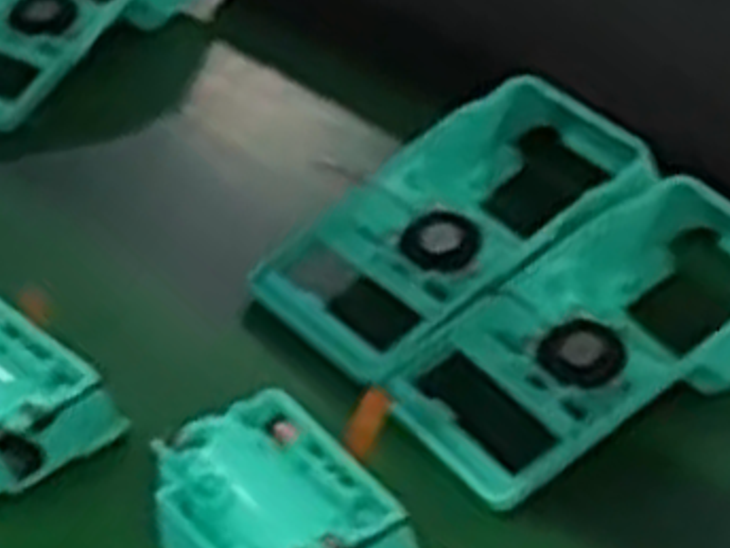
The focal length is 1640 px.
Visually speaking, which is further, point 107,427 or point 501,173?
point 501,173

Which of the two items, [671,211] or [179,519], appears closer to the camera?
[179,519]

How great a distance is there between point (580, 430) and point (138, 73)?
14.48 inches

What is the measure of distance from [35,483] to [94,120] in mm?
300

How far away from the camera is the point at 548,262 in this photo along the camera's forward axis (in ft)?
2.280

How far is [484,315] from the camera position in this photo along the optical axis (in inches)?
26.50

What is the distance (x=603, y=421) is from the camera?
0.631 meters

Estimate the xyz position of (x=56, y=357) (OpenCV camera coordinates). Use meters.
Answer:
(-0.113, 0.031, 0.599)

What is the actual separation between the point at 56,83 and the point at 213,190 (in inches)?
3.82

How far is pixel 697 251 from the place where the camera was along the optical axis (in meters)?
0.744

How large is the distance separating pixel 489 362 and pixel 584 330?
47mm

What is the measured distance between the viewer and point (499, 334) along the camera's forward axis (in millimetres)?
668

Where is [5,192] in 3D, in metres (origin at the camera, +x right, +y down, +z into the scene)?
(-0.174, -0.039, 0.792)

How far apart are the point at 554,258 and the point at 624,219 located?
0.043m

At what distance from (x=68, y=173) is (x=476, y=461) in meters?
0.297

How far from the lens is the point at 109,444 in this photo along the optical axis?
0.617 metres

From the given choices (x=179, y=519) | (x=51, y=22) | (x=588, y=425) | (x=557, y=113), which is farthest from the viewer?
(x=51, y=22)

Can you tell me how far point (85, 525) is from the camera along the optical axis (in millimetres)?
583

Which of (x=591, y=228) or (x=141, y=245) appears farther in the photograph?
(x=141, y=245)

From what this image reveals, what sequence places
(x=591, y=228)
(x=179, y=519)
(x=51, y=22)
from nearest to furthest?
(x=179, y=519), (x=591, y=228), (x=51, y=22)

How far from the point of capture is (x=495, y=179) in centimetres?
79.7

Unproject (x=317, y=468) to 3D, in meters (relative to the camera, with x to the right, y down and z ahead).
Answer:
(-0.017, 0.069, 0.580)

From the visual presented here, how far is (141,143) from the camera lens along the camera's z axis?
2.739 feet
